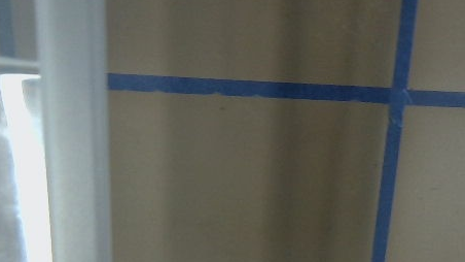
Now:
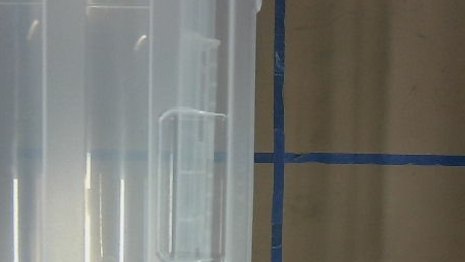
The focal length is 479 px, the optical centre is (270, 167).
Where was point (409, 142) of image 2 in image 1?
[216, 60]
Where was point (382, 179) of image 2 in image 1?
[175, 116]
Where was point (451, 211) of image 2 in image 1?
[276, 164]
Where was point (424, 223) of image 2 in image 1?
[238, 179]
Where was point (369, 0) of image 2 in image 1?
out of view
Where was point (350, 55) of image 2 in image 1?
out of view
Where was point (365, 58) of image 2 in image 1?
out of view
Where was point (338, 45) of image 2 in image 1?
out of view
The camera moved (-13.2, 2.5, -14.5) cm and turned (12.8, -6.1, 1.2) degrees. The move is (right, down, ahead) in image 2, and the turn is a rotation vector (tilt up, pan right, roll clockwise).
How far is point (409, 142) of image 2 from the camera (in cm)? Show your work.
Same point in image 1: (216, 60)
Lens distortion: small
With the camera's turn undone = (216, 60) rotated by (-12.8, 6.1, -1.2) degrees = (267, 170)
Shift in x = 267 - 409 = -142 px
Pixels from centre = 267 - 270 = -3 px
Depth = (focal length × move right - pixels from centre × move ahead) / shift = (479 × (-13.2) - (-3) × (-14.5)) / (-142) = (-6322.8 - 43.5) / (-142) = -6366.3 / (-142) = 44.8 cm
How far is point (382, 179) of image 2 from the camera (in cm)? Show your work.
Same point in image 1: (175, 116)
Lens distortion: small
With the camera's turn undone = (175, 116) rotated by (-12.8, 6.1, -1.2) degrees = (227, 225)
Shift in x = 227 - 382 = -155 px
Pixels from centre = 227 - 270 = -43 px
Depth = (focal length × move right - pixels from centre × move ahead) / shift = (479 × (-13.2) - (-43) × (-14.5)) / (-155) = (-6322.8 - 623.5) / (-155) = -6946.3 / (-155) = 44.8 cm
